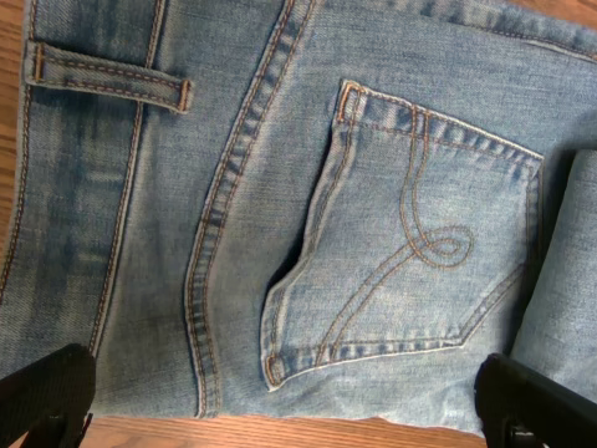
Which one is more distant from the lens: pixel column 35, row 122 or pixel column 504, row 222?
pixel column 504, row 222
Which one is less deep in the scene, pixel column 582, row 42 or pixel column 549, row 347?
pixel column 582, row 42
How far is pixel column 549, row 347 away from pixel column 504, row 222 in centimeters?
7.5 centimeters
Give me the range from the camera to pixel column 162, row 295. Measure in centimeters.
17.1 centimeters
